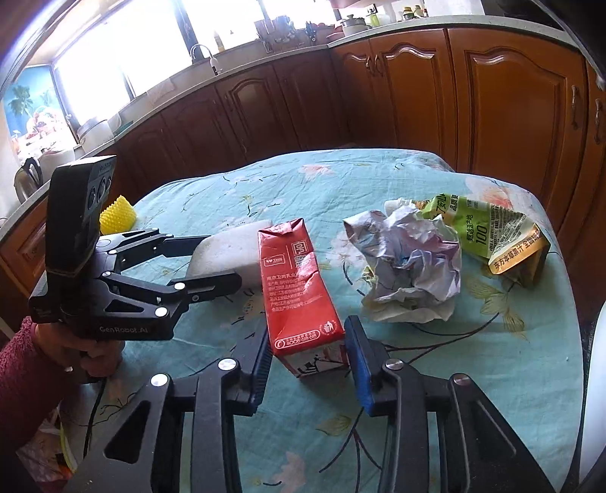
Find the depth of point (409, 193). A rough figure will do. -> around 0.21 m
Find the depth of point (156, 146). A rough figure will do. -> around 1.08 m
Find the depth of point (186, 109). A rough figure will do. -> around 1.00 m
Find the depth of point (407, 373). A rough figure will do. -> around 0.07 m
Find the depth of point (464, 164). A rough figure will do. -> around 0.65 m
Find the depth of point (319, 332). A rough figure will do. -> around 0.09 m
